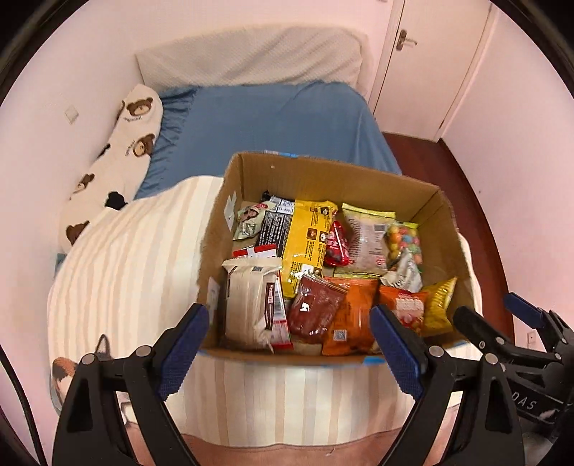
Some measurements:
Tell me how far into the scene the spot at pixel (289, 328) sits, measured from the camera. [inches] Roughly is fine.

10 inches

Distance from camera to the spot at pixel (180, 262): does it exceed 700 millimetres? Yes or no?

no

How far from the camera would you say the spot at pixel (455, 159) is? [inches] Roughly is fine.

62 inches

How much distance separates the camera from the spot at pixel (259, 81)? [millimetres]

1180 millimetres

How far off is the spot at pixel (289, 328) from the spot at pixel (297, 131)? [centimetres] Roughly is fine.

93 centimetres

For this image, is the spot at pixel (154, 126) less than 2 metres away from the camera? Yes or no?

yes

